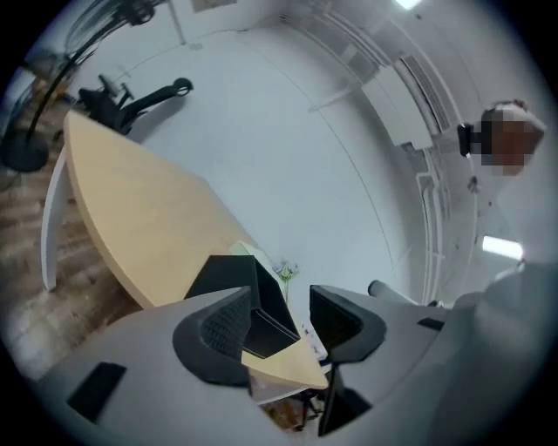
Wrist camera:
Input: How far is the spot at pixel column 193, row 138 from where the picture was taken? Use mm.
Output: 906 millimetres
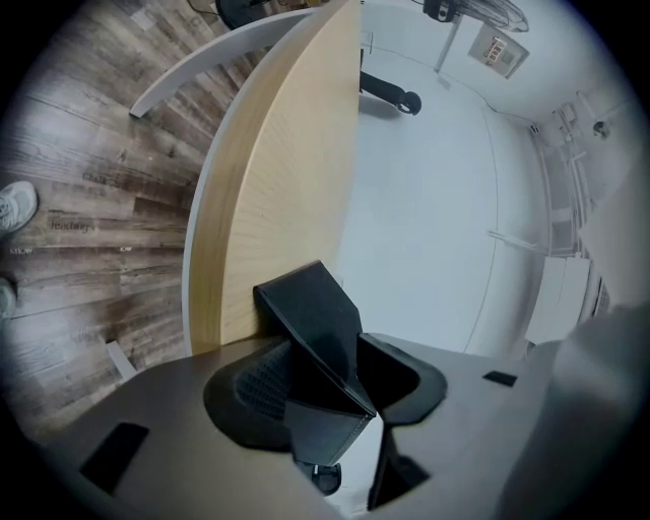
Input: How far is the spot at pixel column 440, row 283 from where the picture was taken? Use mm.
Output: 995 millimetres
